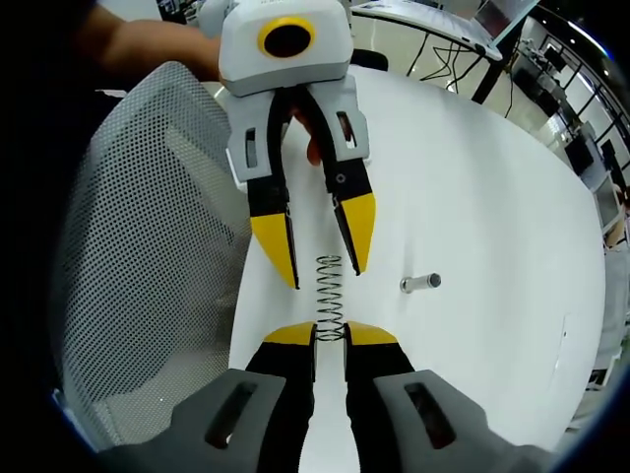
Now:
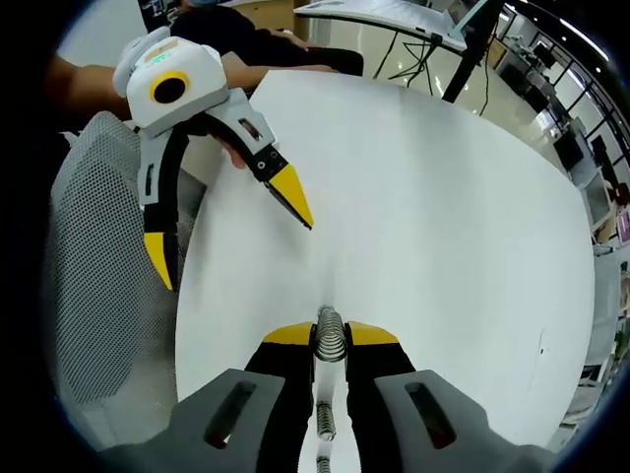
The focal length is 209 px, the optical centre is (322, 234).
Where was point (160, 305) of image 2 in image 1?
[211, 283]
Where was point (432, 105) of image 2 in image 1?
[470, 108]
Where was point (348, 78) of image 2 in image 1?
[397, 77]
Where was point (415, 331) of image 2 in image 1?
[476, 300]
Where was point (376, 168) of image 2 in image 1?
[435, 157]
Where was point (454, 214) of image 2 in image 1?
[496, 202]
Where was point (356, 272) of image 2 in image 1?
[430, 244]
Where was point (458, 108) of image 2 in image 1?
[489, 113]
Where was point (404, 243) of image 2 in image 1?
[463, 222]
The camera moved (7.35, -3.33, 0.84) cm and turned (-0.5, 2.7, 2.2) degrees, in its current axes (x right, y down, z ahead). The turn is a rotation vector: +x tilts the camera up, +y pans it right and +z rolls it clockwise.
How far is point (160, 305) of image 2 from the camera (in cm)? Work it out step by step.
Match in image 1: (211, 283)
Lens distortion: too large to triangulate
Depth ≈ 20.0 cm
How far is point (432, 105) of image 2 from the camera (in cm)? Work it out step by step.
Match in image 1: (470, 108)
Lens distortion: too large to triangulate
Depth ≈ 29.4 cm
